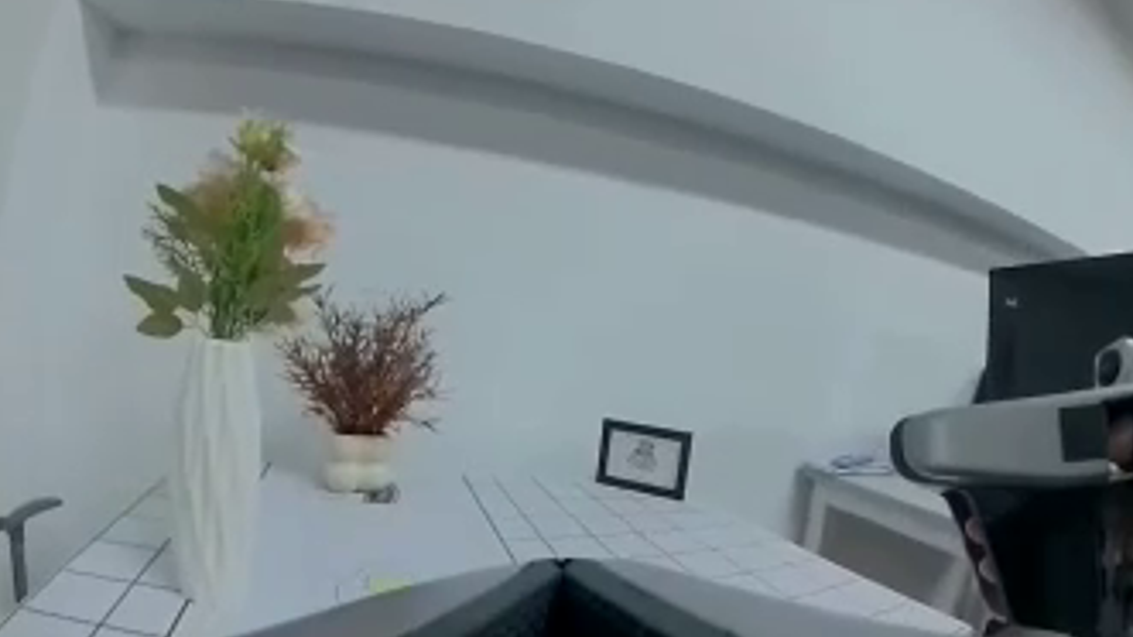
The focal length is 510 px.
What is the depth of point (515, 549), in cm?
55.0
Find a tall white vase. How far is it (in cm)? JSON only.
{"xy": [220, 412], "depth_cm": 33.5}
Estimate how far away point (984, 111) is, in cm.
119.9
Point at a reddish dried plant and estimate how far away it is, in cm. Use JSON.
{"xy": [364, 371], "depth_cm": 64.5}
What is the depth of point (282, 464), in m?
0.72
